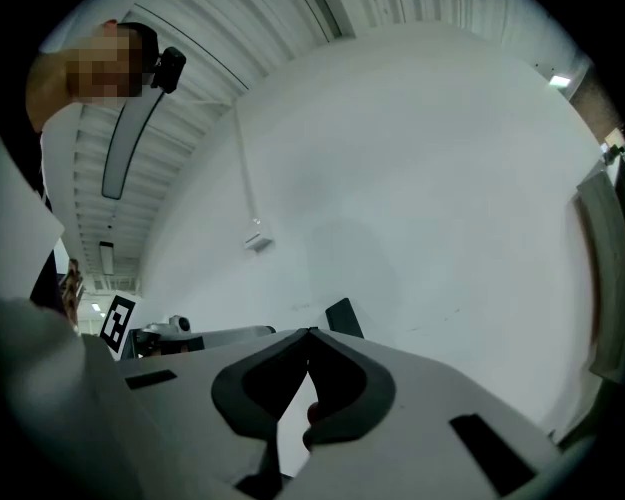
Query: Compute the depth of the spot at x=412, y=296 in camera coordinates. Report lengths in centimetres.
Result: Its depth is about 30.8 centimetres.
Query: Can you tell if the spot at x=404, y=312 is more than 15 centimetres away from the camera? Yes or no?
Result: Yes.
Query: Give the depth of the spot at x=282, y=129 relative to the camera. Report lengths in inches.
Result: It's roughly 21.4 inches from the lens.
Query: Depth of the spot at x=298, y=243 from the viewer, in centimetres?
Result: About 44.6 centimetres from the camera.
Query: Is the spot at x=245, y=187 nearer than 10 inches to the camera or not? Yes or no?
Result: No.
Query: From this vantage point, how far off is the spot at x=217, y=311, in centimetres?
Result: Its depth is about 58.1 centimetres.
